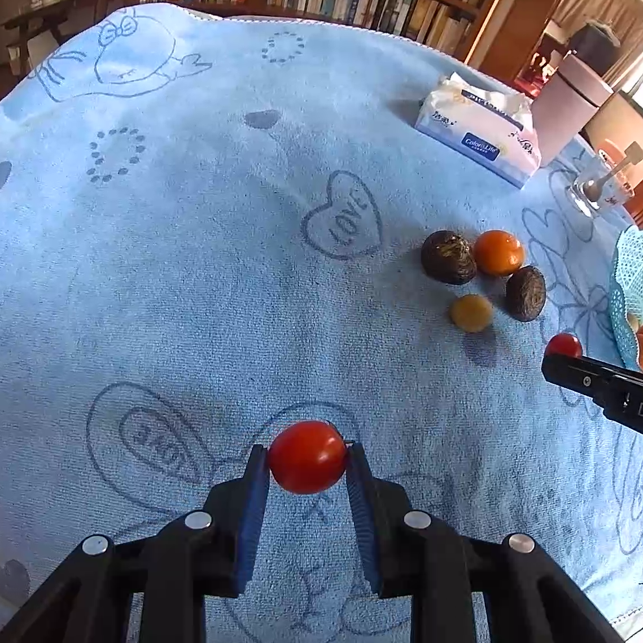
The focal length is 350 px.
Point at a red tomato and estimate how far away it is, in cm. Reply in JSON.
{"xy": [309, 453], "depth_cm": 11.1}
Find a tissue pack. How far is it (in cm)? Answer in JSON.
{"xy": [490, 126], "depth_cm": 23.3}
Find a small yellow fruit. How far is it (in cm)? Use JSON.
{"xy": [472, 310], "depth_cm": 19.7}
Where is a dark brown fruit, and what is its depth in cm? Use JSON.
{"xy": [446, 257], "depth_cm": 20.5}
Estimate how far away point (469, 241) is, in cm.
23.7
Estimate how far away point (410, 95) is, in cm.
29.0
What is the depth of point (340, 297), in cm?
20.4
